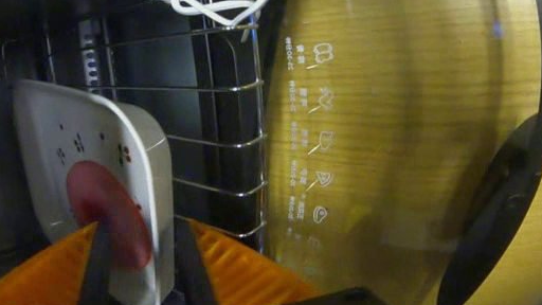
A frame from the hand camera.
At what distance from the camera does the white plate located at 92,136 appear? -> 5.9 inches
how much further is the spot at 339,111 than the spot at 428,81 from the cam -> 1.0 inches
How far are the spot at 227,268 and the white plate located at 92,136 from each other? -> 3.8 inches
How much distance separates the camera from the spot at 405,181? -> 7.1 inches
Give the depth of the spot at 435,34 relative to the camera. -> 5.7 inches
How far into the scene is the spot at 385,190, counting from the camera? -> 7.4 inches
